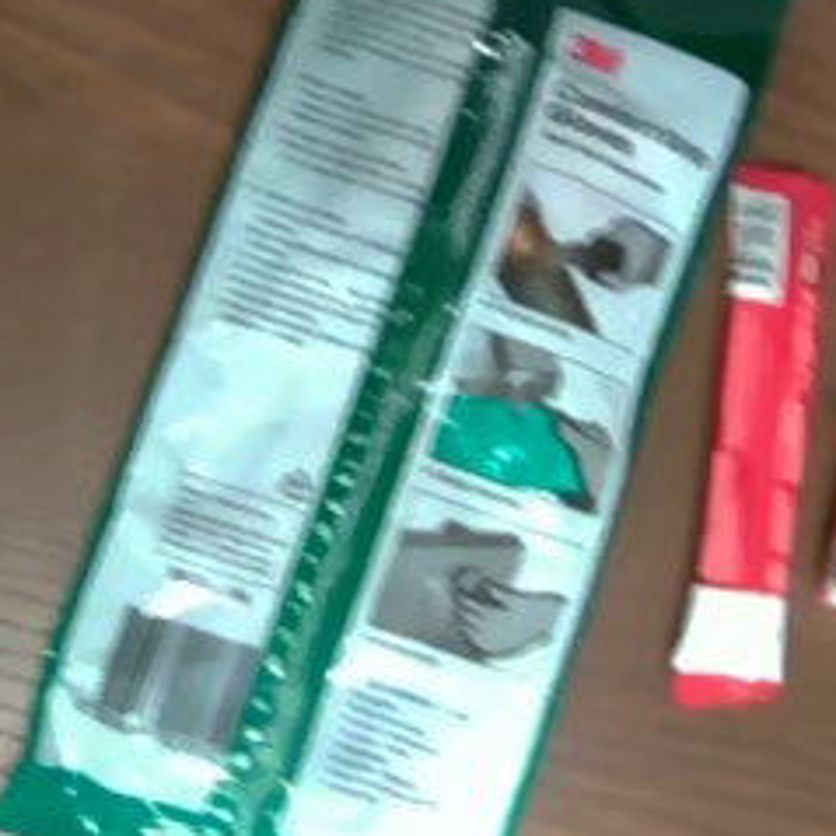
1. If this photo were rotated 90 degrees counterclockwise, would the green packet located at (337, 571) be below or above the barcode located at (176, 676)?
Above.
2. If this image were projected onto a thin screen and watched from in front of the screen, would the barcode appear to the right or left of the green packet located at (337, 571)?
Left.
